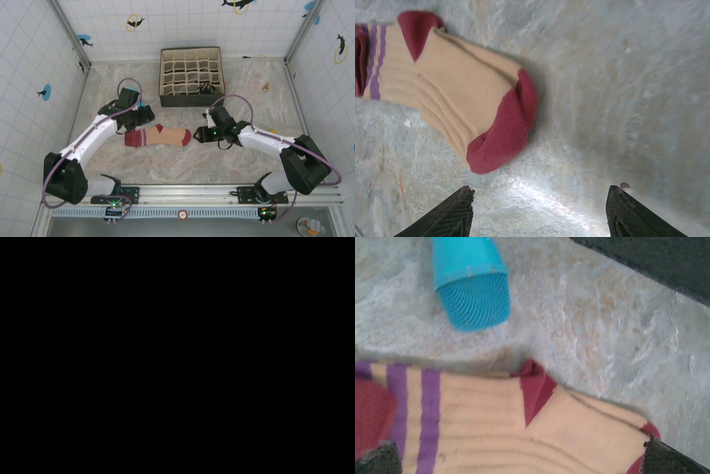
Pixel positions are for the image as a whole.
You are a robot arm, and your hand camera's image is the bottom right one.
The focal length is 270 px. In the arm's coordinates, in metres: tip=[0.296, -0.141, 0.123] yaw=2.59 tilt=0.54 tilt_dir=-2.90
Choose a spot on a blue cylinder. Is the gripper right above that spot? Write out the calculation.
Blue cylinder: at (467, 264)
Where the gripper would land: (462, 394)
Gap right in the picture ≈ -0.001 m
Gap up in the picture ≈ 0.082 m
Picture right, in the arm's axes = (cos(yaw), sin(yaw)) = (cos(2.59), sin(2.59)) = (-0.852, 0.524)
Picture up, in the arm's axes = (-sin(yaw), cos(yaw)) = (-0.524, -0.852)
Move = gap right × picture right + gap up × picture up = -0.001 × (-0.852, 0.524) + 0.082 × (-0.524, -0.852) = (-0.042, -0.070) m
Target = tip + move = (0.296, -0.141) + (-0.042, -0.070) = (0.254, -0.211) m
Length of the move = √((-0.042)² + (-0.070)²) = 0.082 m
Lined up (within 0.02 m)? 0.082 ≥ 0.02, so no
